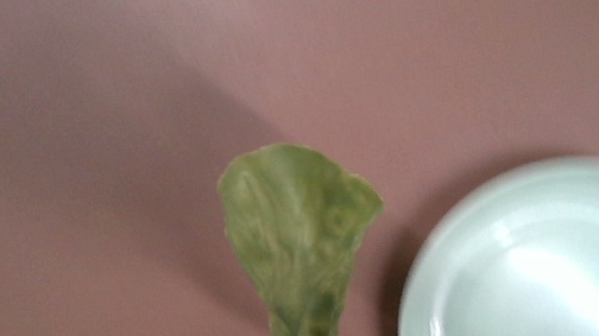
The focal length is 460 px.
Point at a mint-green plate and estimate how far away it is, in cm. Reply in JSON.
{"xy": [562, 317], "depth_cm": 28.4}
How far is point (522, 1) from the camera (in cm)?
26.6
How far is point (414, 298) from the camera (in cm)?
27.1
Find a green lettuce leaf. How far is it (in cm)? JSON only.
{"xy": [298, 234], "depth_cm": 18.5}
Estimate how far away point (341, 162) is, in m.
0.28
